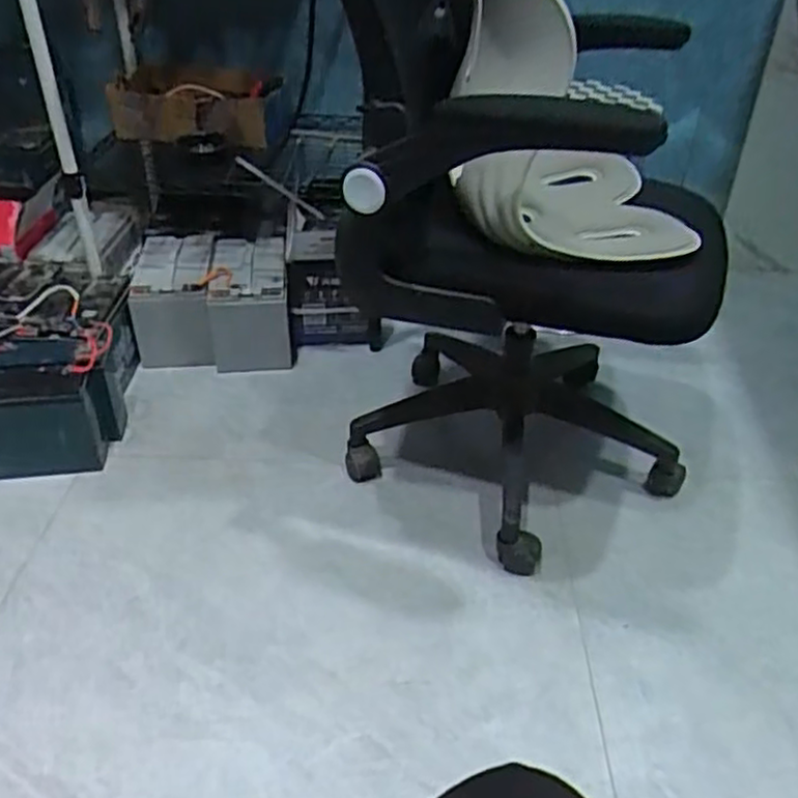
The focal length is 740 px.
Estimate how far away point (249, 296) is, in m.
1.461
